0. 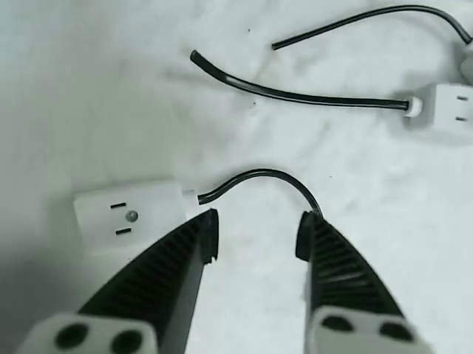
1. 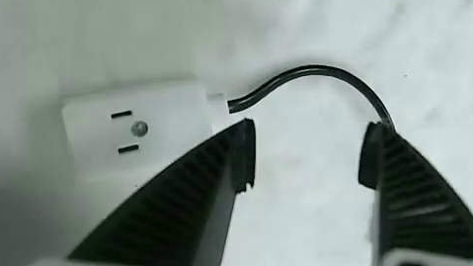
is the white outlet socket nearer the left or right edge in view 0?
Left.
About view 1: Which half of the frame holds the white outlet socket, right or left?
Left.
